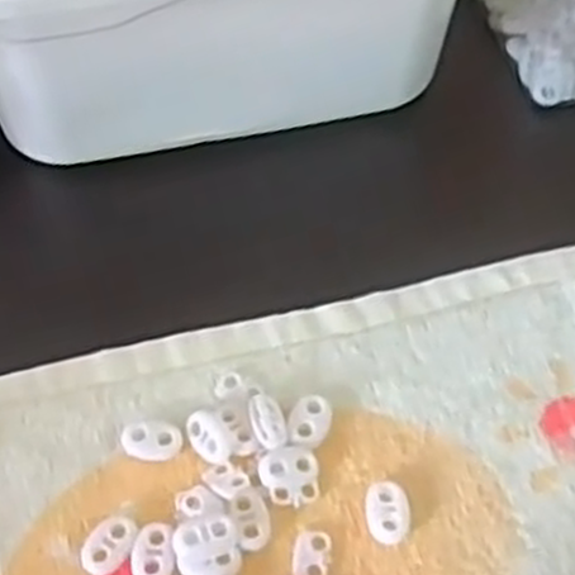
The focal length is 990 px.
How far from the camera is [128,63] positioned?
1.345 feet

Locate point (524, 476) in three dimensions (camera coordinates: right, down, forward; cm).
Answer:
(8.7, 6.9, 37.4)

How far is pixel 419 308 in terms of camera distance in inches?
16.36

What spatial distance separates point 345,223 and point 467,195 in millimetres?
67

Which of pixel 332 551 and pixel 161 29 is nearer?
pixel 332 551

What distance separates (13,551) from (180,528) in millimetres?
61

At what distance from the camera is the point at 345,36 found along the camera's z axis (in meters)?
0.429

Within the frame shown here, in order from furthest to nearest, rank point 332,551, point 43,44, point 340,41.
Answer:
1. point 340,41
2. point 43,44
3. point 332,551

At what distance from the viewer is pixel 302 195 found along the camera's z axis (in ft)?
1.750

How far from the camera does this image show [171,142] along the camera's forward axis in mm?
452

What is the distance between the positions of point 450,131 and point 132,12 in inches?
8.11

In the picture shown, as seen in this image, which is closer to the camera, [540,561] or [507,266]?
[540,561]

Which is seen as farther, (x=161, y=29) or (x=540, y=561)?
(x=161, y=29)

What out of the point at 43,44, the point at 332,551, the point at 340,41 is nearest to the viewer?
the point at 332,551

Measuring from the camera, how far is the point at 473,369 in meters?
0.399

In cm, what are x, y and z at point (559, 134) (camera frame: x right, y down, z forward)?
(13.3, -7.5, 49.2)

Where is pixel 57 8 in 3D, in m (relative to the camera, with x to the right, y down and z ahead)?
(-0.084, -0.102, 0.355)

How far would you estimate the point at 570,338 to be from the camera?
40.9 cm

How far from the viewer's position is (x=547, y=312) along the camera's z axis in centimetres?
41.5

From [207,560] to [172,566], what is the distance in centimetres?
1.2

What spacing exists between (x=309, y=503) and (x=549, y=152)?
0.232 m

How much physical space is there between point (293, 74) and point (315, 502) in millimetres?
188

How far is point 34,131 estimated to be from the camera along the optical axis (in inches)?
17.05
